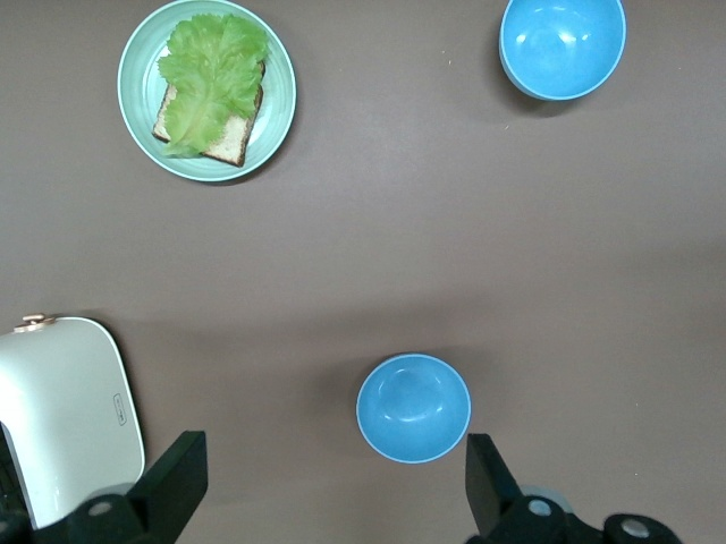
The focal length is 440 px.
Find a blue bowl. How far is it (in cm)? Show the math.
Location: (414, 402)
Opposite edges: (374, 448), (453, 369)
Apparent span = sqrt((453 - 374)^2 + (448 - 369)^2) = 112 px
True span ≈ 13.3 cm
Depth = focal length * true span / apparent span = 440 * 13.3 / 112 = 52.2 cm
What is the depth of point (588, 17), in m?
0.490
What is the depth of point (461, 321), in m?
0.551
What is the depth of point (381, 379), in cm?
55.4
